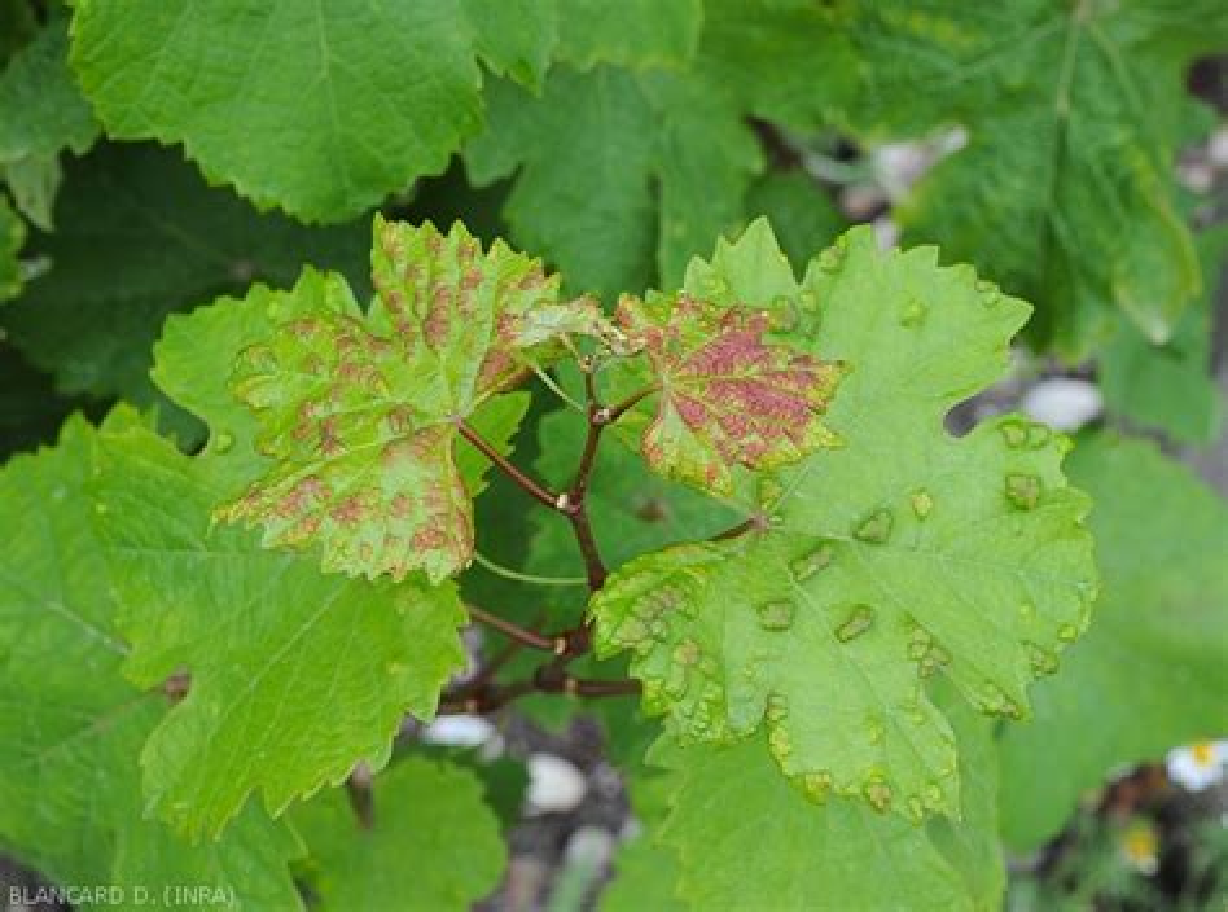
[request] What's the camera-distance offset of the vine stem at (532, 687) beyond the green leaf at (871, 547)?
[a] 0.142 m
[b] 0.412 m
[c] 0.083 m
[d] 0.241 m
[reply] c
[request] i need the depth for the point at (389, 353)
[a] 0.298 m
[b] 0.468 m
[reply] b
[request] How far does the point at (19, 389) lie from the point of view of this shot?
[a] 0.710 m
[b] 1.213 m
[c] 0.415 m
[d] 2.074 m
[reply] a
[request] What depth does the camera see the point at (1050, 597) at?
[a] 0.493 m
[b] 0.917 m
[reply] a
[request] Distance, the green leaf at (871, 547) to the vine stem at (532, 687)?
[a] 0.058 m
[b] 0.114 m
[reply] b
[request] How far are the point at (794, 656) and the point at (19, 389) from each other?
[a] 0.309 m
[b] 1.039 m
[c] 1.903 m
[d] 0.567 m
[reply] a
[request] What is the true 3D distance from the point at (1050, 597) to the point at (389, 353)?
[a] 0.240 m
[b] 0.138 m
[reply] b
[request] please estimate depth for the point at (794, 656)
[a] 0.980 m
[b] 0.482 m
[reply] b
